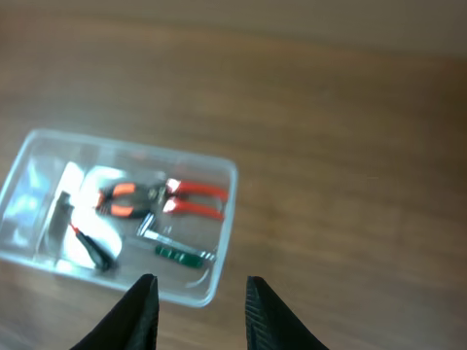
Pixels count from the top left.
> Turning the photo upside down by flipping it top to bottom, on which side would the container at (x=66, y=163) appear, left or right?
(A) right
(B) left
(B)
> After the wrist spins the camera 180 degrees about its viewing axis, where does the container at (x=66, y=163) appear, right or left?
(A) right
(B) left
(A)
